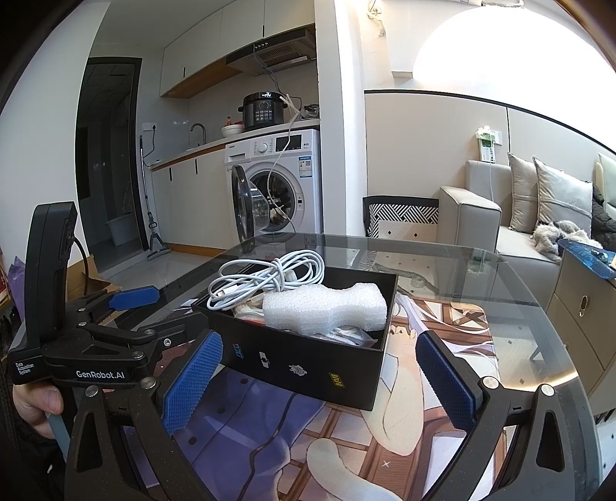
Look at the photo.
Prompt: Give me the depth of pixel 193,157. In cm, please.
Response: about 149.7 centimetres

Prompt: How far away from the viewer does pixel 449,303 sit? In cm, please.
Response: about 30.8 centimetres

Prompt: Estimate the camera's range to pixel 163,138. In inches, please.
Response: about 68.5 inches

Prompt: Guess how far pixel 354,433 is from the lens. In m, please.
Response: about 0.150 metres

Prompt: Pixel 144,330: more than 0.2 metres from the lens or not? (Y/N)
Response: N

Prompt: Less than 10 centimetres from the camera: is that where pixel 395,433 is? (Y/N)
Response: N

